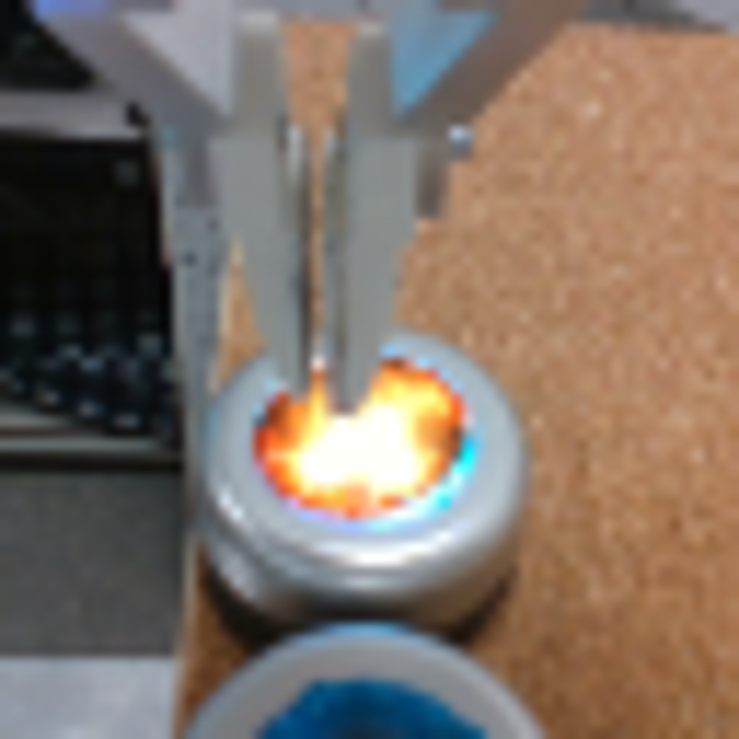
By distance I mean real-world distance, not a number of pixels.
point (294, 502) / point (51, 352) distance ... 151.7 centimeters.
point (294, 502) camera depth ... 23.0 centimeters.
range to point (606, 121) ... 37.2 centimeters.
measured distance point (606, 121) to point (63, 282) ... 149.0 centimeters.
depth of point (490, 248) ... 33.3 centimeters.
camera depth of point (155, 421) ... 162.4 centimeters.
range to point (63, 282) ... 176.8 centimeters.
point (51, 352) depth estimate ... 168.5 centimeters.
